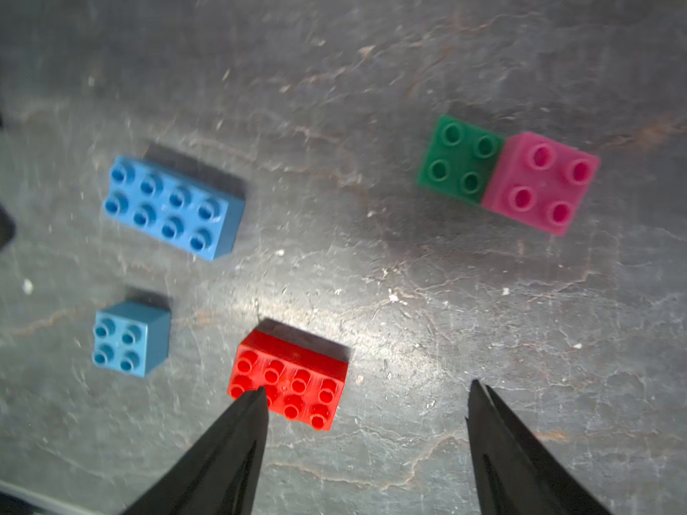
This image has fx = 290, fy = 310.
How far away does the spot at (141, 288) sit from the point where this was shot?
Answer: ~0.192 meters
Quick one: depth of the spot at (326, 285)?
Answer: ~0.175 meters
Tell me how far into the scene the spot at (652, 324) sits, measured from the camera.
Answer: ~0.153 meters
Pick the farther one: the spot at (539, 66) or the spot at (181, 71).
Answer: the spot at (181, 71)
